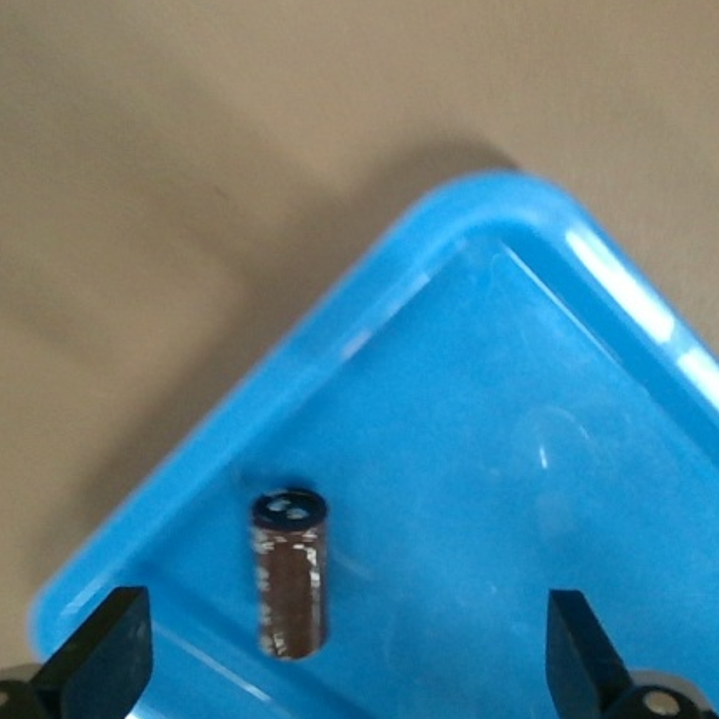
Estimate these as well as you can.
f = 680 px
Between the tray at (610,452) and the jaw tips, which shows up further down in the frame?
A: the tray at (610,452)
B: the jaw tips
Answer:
B
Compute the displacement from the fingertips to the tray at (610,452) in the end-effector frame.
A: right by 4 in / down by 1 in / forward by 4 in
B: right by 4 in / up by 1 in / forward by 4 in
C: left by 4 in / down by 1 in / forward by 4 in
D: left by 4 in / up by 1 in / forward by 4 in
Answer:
B
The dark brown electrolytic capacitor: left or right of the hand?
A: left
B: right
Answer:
A
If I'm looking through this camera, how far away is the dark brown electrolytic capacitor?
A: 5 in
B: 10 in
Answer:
B
